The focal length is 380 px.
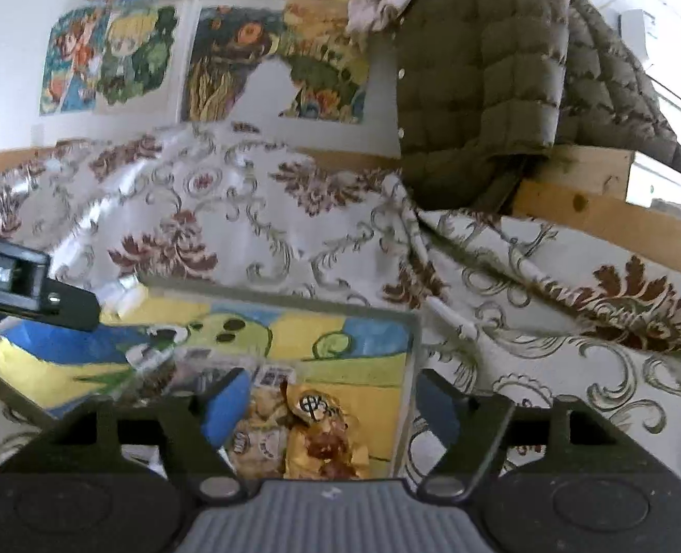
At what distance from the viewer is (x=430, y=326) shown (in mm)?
364

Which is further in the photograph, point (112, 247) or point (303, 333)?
point (112, 247)

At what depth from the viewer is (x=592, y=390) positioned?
219 mm

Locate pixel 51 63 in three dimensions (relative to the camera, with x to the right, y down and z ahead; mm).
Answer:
(-949, -712, 850)

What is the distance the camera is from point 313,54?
0.954 metres

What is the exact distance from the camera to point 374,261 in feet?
1.840

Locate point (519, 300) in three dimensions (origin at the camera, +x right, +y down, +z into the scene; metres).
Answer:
(0.193, 0.025, 0.383)

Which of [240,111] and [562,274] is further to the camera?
[240,111]

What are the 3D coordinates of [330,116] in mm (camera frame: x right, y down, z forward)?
(-26, -451, 1017)

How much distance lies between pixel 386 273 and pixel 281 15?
0.858 metres

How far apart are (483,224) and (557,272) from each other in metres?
0.160

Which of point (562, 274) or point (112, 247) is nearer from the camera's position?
point (562, 274)

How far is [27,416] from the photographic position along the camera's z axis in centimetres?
19.3

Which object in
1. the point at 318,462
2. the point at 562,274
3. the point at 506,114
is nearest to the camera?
the point at 318,462

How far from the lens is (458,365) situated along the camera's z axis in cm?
30.9

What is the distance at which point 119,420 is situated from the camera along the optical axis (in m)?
0.071

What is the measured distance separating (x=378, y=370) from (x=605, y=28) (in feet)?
2.871

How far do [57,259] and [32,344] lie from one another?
202 mm

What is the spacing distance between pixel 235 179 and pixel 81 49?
2.899 feet

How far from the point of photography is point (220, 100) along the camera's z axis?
38.27 inches

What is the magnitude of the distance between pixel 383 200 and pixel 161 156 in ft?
1.376

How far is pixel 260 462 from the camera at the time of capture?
0.180 metres

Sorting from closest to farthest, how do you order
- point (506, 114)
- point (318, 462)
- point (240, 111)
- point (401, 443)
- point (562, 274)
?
point (318, 462) → point (401, 443) → point (562, 274) → point (506, 114) → point (240, 111)
